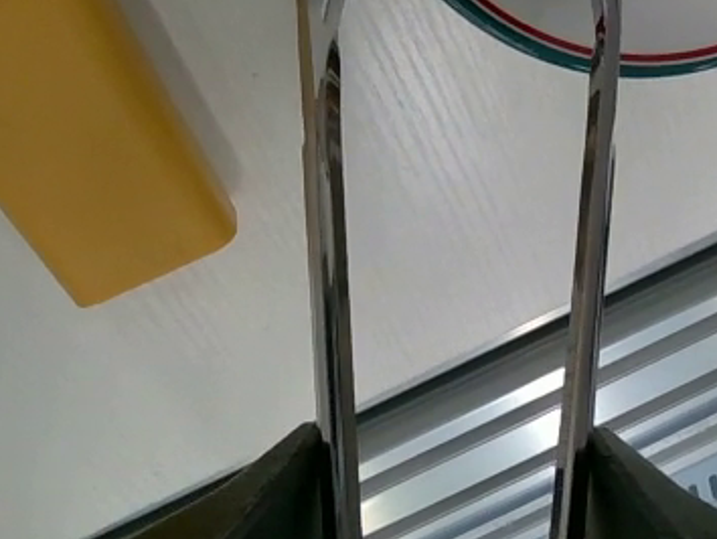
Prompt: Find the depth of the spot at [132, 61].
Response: Around 21.3 centimeters.

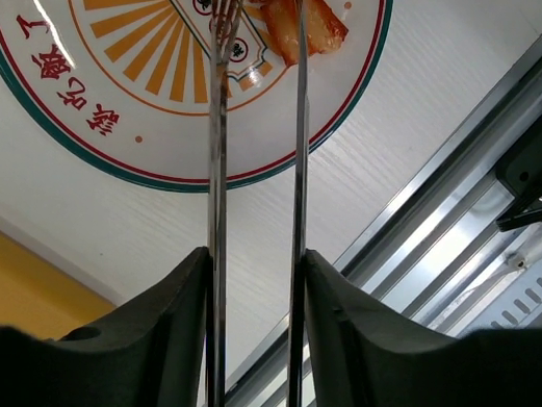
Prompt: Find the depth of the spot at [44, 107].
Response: Around 20.1 centimeters.

